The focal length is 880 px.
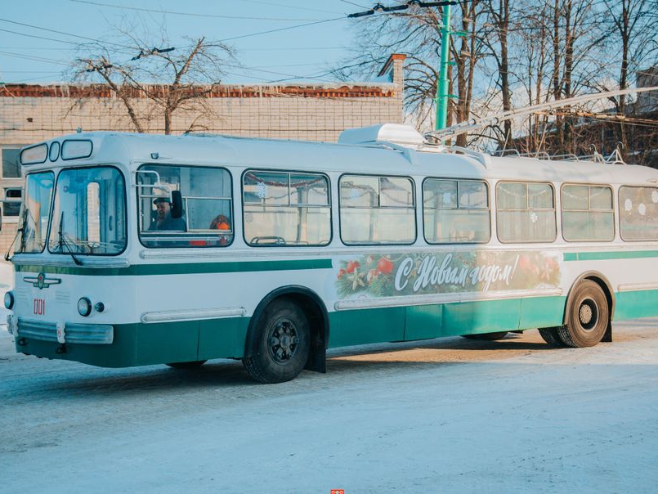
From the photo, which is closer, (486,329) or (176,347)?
(176,347)

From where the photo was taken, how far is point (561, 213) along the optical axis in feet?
44.7

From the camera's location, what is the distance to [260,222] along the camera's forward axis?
33.1ft

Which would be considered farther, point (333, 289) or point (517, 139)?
point (517, 139)

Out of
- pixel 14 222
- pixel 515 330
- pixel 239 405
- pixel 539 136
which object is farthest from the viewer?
pixel 539 136

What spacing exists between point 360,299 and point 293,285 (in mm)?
1119

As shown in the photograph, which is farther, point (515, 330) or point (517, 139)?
point (517, 139)

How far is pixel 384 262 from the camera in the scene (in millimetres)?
11345

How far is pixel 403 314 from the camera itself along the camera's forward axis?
11.5 m

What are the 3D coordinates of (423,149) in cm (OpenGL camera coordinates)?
(137, 143, -1282)

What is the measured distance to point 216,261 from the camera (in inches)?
379

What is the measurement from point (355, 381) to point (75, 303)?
3.32 meters

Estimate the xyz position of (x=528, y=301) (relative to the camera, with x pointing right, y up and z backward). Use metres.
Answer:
(2.96, -0.81, -13.03)

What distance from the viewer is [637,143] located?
42.6 meters

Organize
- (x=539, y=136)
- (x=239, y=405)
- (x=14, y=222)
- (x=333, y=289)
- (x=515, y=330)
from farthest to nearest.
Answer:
(x=539, y=136) → (x=14, y=222) → (x=515, y=330) → (x=333, y=289) → (x=239, y=405)

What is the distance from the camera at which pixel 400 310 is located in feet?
37.6

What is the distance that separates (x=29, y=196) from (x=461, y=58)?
74.9ft

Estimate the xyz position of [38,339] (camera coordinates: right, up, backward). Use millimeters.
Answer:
(-3117, -985, -9444)

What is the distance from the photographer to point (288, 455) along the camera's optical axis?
6.78 meters

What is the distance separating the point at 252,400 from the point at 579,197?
720 cm

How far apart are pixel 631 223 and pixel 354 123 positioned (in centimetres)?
1520

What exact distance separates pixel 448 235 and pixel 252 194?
10.9ft

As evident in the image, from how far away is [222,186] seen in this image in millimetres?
9793
